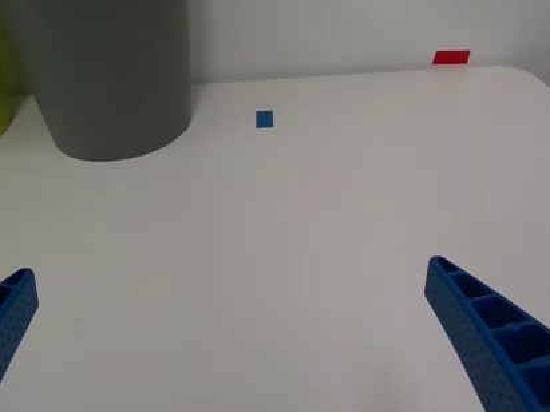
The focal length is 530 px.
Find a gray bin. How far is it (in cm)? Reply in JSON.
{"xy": [99, 14], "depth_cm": 44.1}
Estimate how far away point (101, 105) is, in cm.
49.4
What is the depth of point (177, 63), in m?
0.525
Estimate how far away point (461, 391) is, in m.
0.298
